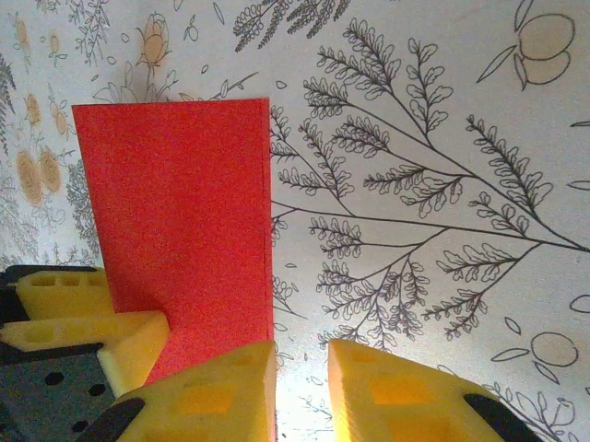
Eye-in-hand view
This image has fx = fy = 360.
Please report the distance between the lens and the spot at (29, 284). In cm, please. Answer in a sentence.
Seen from the camera, the spot at (29, 284) lies at a depth of 16.7 centimeters.

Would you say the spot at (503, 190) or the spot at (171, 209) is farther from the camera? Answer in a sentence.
Of the spot at (503, 190) and the spot at (171, 209), the camera is farther from the spot at (171, 209).

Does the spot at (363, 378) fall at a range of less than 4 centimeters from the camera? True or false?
false

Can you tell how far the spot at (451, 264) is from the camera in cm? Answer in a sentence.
From the viewpoint of this photo, the spot at (451, 264) is 9.4 centimeters away.

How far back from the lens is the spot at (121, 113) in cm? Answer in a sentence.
The distance from the camera to the spot at (121, 113) is 14.0 centimeters.

